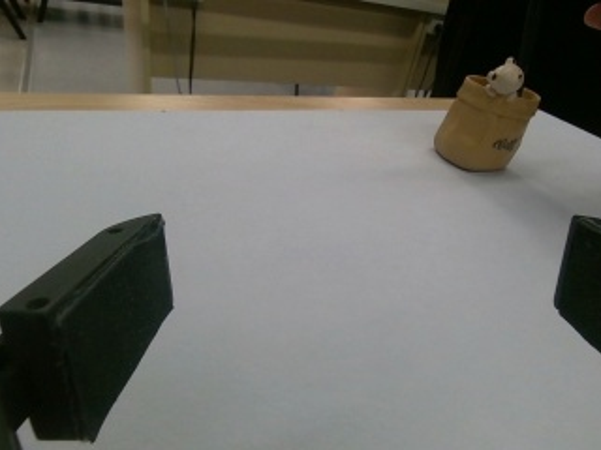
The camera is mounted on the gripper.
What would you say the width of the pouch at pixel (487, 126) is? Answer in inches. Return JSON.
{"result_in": 2.9}
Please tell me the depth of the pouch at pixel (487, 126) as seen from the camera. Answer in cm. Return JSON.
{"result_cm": 38.3}
